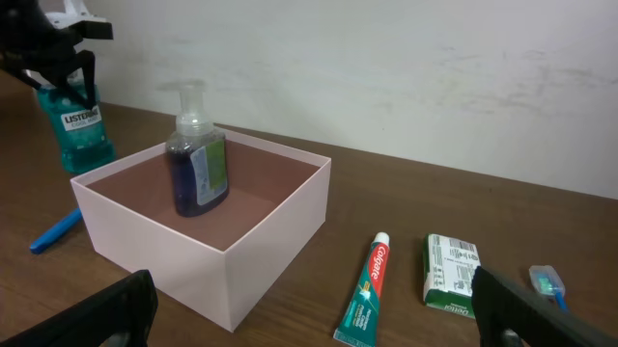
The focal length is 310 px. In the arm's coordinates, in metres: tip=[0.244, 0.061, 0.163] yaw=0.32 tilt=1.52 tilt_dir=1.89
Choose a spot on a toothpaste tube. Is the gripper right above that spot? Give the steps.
Toothpaste tube: pixel (357, 331)
Where the gripper would land: below the picture
Gap right in the picture ≈ 0.053 m
Gap up in the picture ≈ 0.105 m
Picture right, in the arm's axes = (cos(yaw), sin(yaw)) = (cos(0.32), sin(0.32)) = (0.949, 0.315)
Picture up, in the arm's axes = (-sin(yaw), cos(yaw)) = (-0.315, 0.949)
Move = gap right * picture right + gap up * picture up = 0.053 * (0.949, 0.315) + 0.105 * (-0.315, 0.949) = (0.017, 0.116) m
Goal = tip + move = (0.244, 0.061) + (0.017, 0.116) = (0.261, 0.177) m
Distance to move = sqrt(0.017^2 + 0.116^2) = 0.117 m
Lined up (within 0.02 m)? 0.117 >= 0.02, so no
